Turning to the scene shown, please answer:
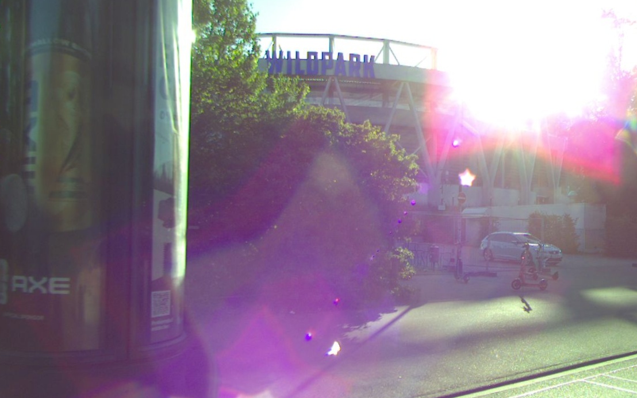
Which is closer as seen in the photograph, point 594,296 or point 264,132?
point 264,132

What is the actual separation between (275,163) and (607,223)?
1369 inches

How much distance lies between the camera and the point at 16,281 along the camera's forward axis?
4.60 metres

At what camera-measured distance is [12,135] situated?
4.63 metres

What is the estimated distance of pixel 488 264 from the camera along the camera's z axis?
2255cm

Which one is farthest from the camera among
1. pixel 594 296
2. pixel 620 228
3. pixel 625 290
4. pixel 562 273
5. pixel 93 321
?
pixel 620 228

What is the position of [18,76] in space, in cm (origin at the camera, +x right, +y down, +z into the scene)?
(-225, -88, 467)

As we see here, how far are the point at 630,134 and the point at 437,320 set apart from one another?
3977 centimetres

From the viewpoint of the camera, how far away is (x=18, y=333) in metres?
4.53

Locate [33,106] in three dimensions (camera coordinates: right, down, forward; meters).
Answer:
(-2.12, -0.66, 4.59)

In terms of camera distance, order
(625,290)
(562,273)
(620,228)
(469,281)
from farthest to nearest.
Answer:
(620,228)
(562,273)
(469,281)
(625,290)

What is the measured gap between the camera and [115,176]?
4587mm

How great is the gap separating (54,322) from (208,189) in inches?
227

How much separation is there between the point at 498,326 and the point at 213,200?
226 inches

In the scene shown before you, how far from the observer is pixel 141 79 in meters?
4.70

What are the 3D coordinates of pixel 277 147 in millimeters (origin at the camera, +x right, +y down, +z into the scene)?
(-740, -925, 10928)

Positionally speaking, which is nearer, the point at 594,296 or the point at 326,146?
the point at 326,146

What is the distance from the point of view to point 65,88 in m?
4.58

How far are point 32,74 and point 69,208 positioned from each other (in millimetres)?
1017

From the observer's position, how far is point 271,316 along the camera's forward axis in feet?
32.0

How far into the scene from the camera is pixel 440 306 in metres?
10.8

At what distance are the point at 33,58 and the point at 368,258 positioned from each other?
808 cm

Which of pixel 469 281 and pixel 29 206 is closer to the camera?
pixel 29 206
